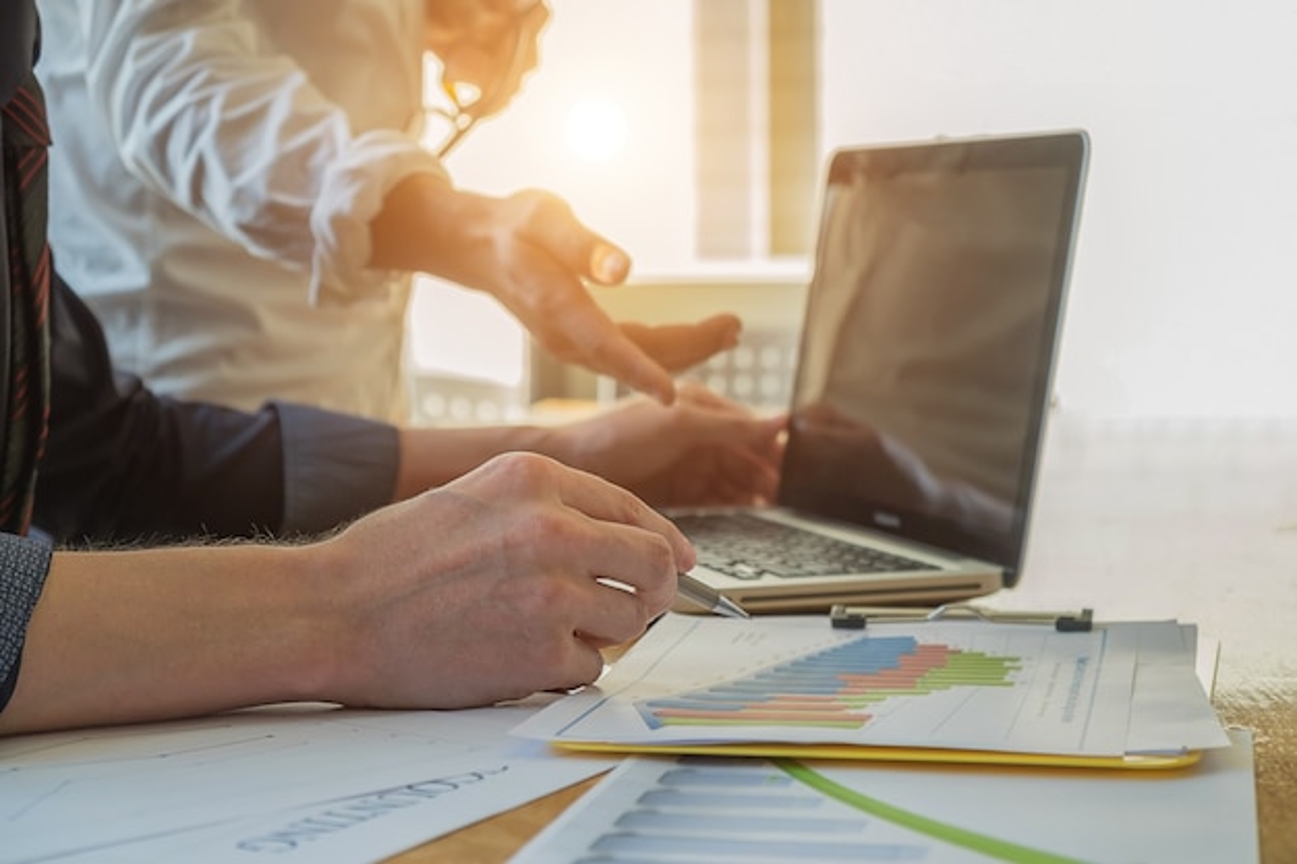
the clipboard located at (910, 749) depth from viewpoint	80.0 centimetres
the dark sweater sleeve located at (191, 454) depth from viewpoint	130.9 centimetres
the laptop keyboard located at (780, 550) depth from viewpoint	118.4 centimetres
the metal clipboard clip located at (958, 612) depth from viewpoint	103.4 centimetres
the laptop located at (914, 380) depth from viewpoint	125.4 centimetres
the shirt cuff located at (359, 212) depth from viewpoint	127.9 centimetres
